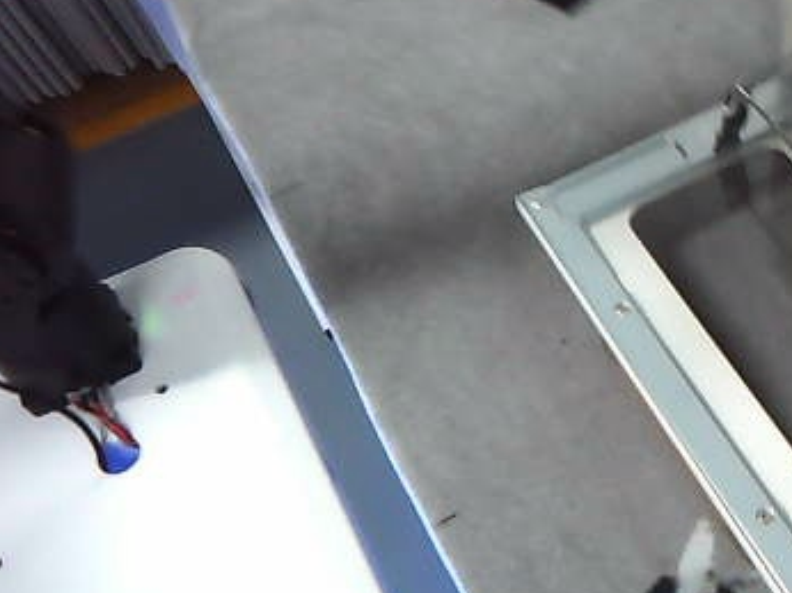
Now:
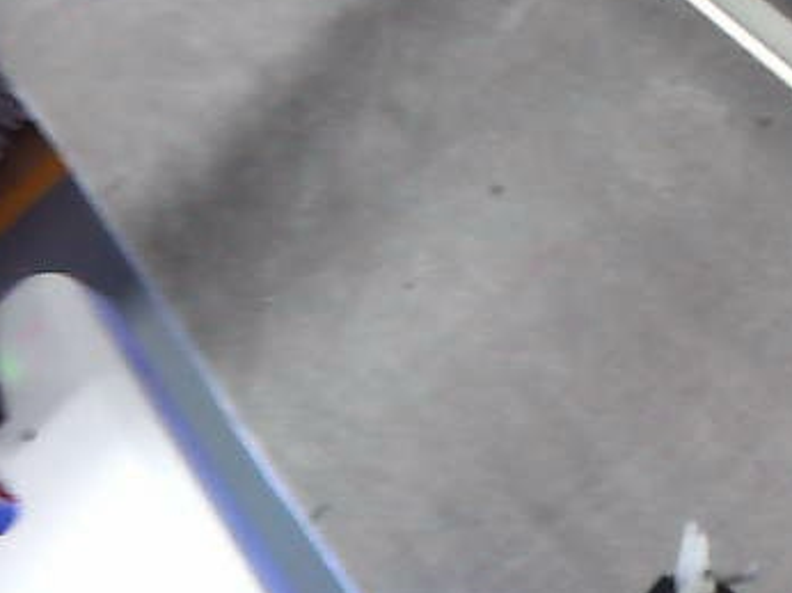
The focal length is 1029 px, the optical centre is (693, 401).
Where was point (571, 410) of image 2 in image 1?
[699, 480]
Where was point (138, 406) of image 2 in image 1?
[280, 388]
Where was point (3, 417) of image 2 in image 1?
[141, 367]
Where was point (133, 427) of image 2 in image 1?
[272, 405]
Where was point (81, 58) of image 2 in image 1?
[277, 72]
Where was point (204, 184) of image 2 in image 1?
[382, 210]
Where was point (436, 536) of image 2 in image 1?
[556, 564]
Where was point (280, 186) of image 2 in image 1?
[455, 229]
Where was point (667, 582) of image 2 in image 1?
on the gripper
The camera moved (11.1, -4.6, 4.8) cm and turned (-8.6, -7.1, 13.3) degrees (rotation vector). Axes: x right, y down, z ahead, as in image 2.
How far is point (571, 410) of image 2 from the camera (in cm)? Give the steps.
Same point in image 1: (699, 480)
Lens distortion: small
With the camera's turn undone = (699, 480) rotated by (8.6, 7.1, -13.3) degrees = (827, 308)
Parallax in x = 827 - 571 = 256 px
Pixels from centre = 827 - 693 = 134 px
Depth = (focal length × move right - pixels from centre × move ahead) / parallax = (1029 × 11.1 - 134 × 4.8) / 256 = (11421.9 - 643.2) / 256 = 10778.7 / 256 = 42.1 cm
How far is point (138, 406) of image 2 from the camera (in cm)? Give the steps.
Same point in image 1: (280, 388)
Lens distortion: small
With the camera's turn undone = (280, 388) rotated by (8.6, 7.1, -13.3) degrees = (409, 315)
Parallax in x = 409 - 138 = 271 px
Pixels from centre = 409 - 693 = -284 px
Depth = (focal length × move right - pixels from centre × move ahead) / parallax = (1029 × 11.1 - (-284) × 4.8) / 271 = (11421.9 - (-1363.2)) / 271 = 12785.1 / 271 = 47.2 cm
